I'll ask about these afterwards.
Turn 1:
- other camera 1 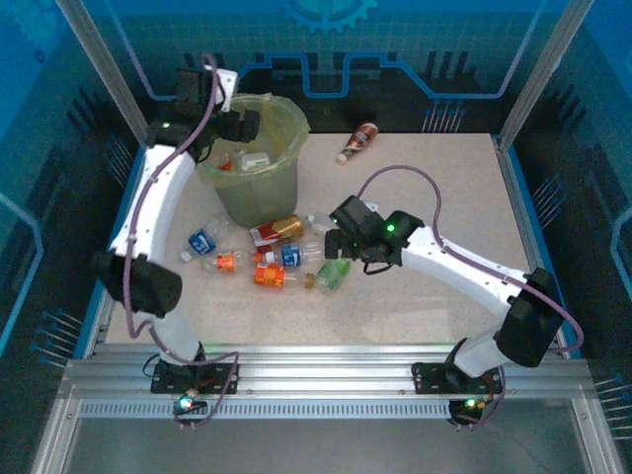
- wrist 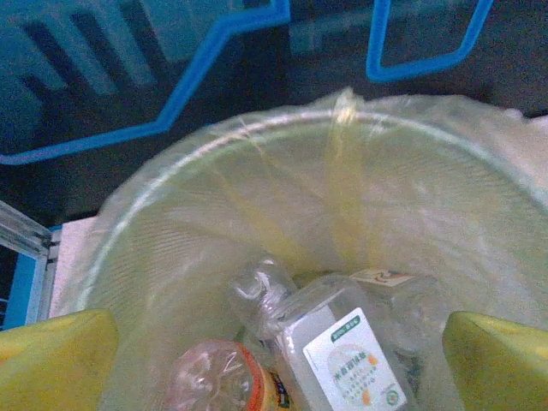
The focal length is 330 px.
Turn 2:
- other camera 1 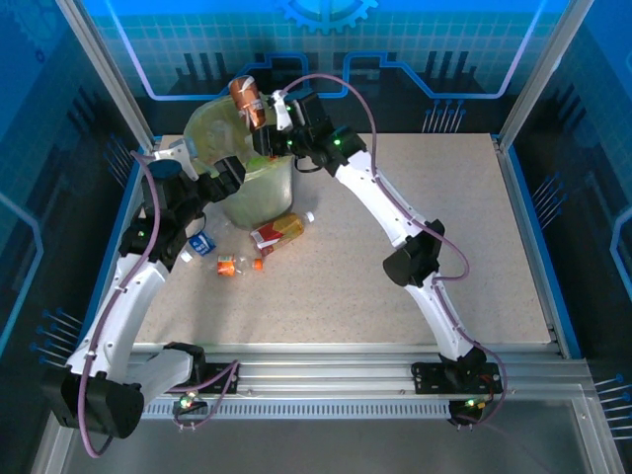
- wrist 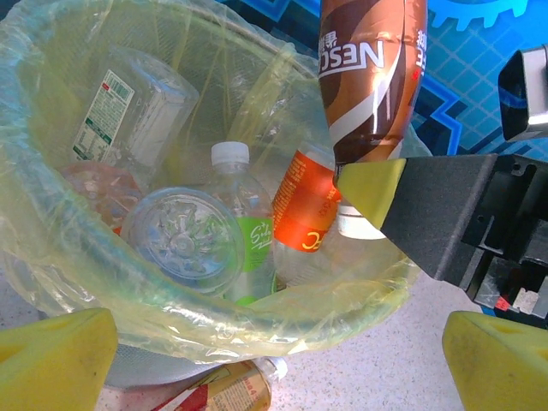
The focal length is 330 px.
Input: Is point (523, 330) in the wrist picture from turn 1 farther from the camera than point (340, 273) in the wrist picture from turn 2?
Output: no
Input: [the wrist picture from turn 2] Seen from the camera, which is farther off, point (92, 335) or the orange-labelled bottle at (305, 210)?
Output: the orange-labelled bottle at (305, 210)
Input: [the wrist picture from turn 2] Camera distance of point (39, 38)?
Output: 6.2 inches
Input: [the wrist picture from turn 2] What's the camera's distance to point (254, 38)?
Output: 11.4 inches
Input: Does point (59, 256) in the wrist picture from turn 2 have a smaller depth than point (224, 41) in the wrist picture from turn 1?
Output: yes
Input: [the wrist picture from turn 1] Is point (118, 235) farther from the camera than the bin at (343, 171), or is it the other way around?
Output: the bin at (343, 171)
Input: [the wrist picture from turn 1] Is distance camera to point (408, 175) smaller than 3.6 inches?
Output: no
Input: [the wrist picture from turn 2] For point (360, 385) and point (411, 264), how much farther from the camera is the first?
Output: 10.8 inches
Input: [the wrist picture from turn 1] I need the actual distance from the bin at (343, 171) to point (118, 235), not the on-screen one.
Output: 6.1 inches
